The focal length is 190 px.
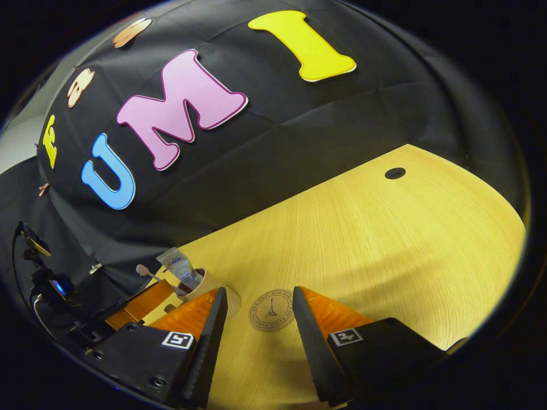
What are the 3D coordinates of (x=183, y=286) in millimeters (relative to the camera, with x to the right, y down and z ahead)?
(-153, 162, 262)

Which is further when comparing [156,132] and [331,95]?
[156,132]

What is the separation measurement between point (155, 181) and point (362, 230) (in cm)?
61.1

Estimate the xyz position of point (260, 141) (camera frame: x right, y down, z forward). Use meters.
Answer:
(-0.030, -0.189, 0.455)

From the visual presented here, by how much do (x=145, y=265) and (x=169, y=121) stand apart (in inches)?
34.53

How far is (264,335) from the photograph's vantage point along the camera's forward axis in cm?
19.3

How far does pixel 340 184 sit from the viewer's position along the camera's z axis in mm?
451

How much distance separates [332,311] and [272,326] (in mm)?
154

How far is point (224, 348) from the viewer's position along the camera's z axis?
19.1 centimetres

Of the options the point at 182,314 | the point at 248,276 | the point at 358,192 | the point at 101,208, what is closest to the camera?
the point at 182,314

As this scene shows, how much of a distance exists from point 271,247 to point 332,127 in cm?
37.0

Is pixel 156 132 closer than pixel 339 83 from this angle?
No

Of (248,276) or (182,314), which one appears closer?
(182,314)

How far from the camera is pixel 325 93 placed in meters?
0.364

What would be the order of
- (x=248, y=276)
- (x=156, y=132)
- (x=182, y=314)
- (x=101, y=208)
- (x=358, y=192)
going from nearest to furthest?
(x=182, y=314), (x=248, y=276), (x=358, y=192), (x=156, y=132), (x=101, y=208)

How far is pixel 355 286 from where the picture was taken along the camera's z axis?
198 mm

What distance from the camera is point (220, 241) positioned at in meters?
0.569

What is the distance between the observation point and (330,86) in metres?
0.349

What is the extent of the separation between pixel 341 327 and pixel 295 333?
139 mm

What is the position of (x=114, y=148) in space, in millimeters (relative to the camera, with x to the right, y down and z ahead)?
(-542, -233, 428)

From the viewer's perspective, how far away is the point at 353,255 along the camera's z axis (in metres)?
0.246

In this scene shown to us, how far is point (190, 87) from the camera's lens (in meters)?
0.347

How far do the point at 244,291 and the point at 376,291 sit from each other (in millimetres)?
232
